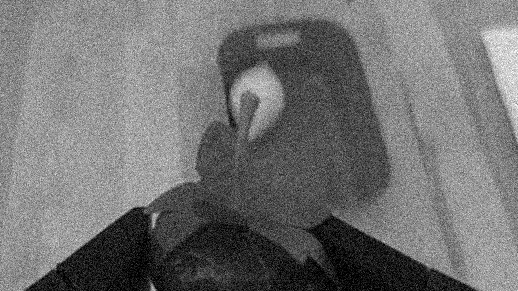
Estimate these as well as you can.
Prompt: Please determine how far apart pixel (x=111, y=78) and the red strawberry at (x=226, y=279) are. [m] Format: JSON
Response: {"answer_m": 0.365}

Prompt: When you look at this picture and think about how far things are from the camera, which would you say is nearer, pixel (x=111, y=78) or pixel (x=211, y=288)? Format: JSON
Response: {"answer": "pixel (x=211, y=288)"}

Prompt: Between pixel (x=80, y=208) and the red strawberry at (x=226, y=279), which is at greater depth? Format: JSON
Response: {"answer": "pixel (x=80, y=208)"}

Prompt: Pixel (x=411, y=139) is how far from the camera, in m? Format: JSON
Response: {"answer_m": 0.400}

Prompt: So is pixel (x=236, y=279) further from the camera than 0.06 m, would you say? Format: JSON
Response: {"answer": true}

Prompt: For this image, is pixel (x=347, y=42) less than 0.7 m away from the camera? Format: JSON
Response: {"answer": true}

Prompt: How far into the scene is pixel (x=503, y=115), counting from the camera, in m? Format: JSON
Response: {"answer_m": 0.413}

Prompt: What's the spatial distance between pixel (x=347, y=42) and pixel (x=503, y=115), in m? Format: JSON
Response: {"answer_m": 0.142}

